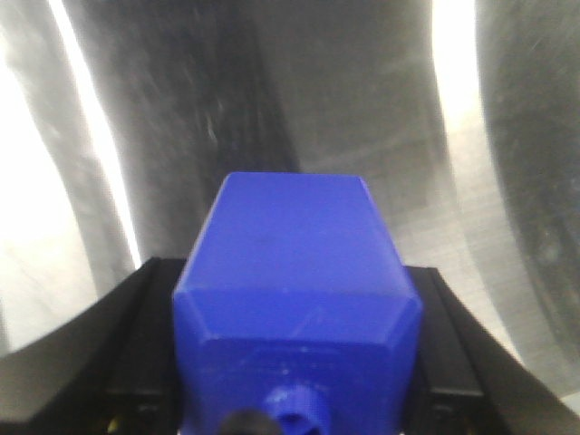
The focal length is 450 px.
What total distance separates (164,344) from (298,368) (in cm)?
2.5

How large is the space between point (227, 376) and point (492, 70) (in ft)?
0.998

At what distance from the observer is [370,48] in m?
0.302

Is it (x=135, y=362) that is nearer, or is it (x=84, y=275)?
(x=135, y=362)

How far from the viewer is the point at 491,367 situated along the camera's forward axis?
75mm

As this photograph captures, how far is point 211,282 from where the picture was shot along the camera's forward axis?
0.257ft

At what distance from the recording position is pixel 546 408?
64mm

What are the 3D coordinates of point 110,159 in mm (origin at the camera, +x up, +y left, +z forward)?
(24, 105, 284)

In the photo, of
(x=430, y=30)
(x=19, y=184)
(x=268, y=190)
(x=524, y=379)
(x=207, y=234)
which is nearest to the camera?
(x=524, y=379)

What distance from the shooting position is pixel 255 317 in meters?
0.073

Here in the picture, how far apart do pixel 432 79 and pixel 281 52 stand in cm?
10.4

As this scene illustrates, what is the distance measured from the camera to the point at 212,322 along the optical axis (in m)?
0.073

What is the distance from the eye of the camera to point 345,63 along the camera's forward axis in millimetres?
299

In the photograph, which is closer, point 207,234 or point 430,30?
point 207,234

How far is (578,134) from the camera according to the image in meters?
0.310

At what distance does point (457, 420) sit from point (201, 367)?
4.1cm

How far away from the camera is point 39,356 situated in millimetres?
70

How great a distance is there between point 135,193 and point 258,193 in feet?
0.605

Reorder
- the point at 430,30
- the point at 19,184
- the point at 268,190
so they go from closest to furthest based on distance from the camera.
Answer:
the point at 268,190 < the point at 19,184 < the point at 430,30

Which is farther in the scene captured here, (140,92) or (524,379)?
(140,92)

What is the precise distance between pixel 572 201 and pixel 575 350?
9.8 cm

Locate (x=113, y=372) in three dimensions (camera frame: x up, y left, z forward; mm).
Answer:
(-28, 27, 74)

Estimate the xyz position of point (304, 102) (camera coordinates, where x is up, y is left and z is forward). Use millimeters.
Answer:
(62, -18, 295)
